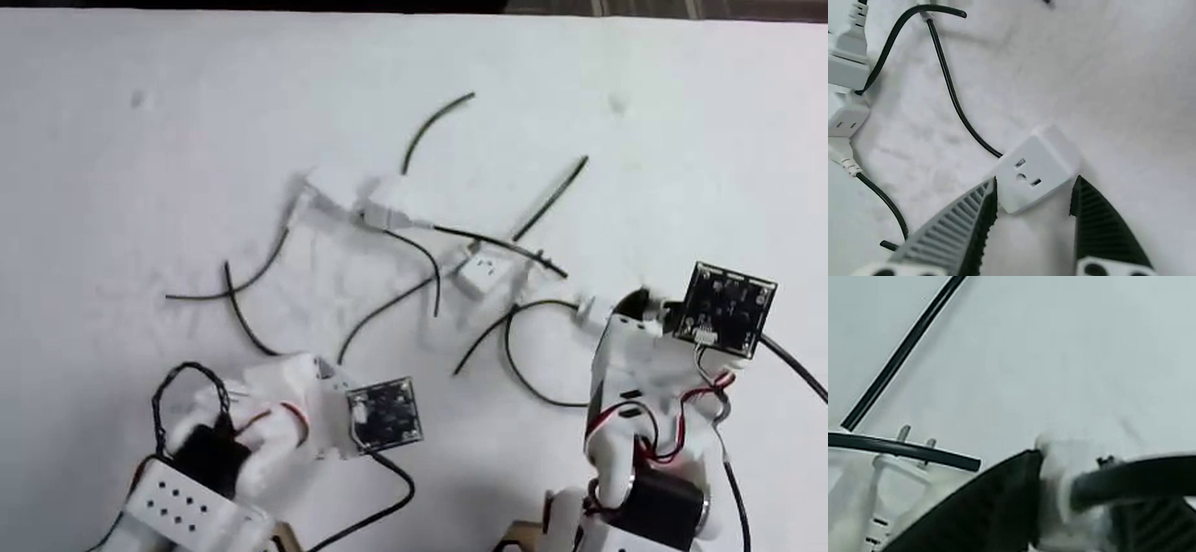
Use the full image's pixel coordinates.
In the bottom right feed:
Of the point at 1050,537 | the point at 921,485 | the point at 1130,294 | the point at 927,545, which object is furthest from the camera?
the point at 1130,294

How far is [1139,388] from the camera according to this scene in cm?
27.0

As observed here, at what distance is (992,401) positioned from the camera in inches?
10.84

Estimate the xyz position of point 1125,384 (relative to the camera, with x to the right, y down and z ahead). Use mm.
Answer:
(49, -13, 272)

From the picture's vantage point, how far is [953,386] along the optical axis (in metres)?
0.281

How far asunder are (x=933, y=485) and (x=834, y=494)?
0.117 feet

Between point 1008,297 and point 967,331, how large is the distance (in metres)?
0.026

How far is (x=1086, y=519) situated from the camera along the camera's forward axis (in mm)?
121

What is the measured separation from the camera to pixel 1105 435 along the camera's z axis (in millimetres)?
261

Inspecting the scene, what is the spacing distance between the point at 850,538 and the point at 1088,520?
15.1cm

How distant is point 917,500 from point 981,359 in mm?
72

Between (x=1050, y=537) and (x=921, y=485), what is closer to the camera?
(x=1050, y=537)

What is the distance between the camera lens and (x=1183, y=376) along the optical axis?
27.0 centimetres

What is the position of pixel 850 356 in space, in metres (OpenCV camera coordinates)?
(-0.071, -0.026, 0.294)

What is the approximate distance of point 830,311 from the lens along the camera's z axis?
308mm

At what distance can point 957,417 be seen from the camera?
0.273m

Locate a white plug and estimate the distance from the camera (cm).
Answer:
[1070, 529], 12.5 cm

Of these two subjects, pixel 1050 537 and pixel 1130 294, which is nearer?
pixel 1050 537
